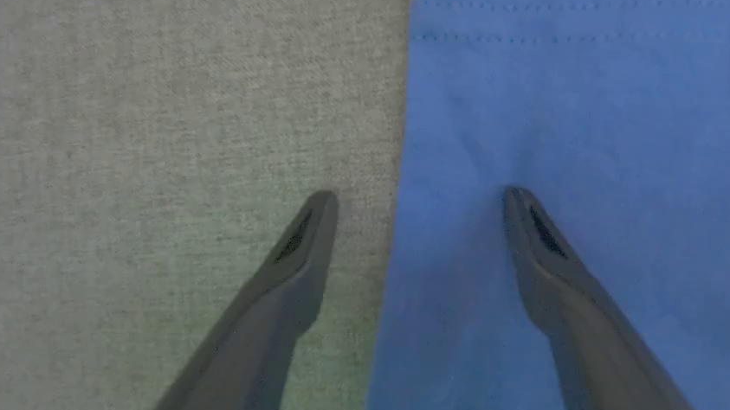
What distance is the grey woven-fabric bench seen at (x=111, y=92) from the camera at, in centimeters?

14 centimeters

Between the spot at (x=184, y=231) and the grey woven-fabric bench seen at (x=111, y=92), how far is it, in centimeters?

5 centimeters

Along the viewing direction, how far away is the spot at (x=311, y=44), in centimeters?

12 centimeters

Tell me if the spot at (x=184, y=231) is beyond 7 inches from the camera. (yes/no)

No

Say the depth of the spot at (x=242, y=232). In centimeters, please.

13 centimeters

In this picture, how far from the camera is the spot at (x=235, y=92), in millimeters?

128 millimeters

